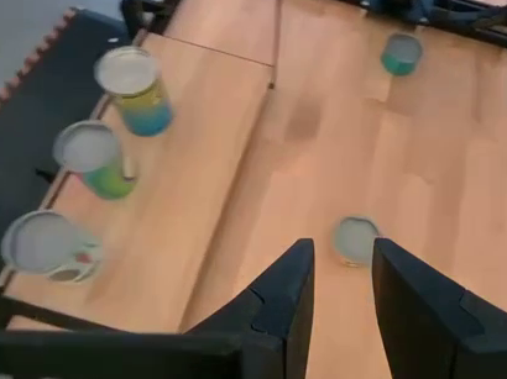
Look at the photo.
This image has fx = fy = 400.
**distance from camera to the can at [125, 68] (centimeters)?**
about 46.3 cm

**Can u tell how long the can at [125, 68] is
Use centimeters.**
about 11.2 cm

**The can at [125, 68] width (centimeters)?**
about 6.3 cm

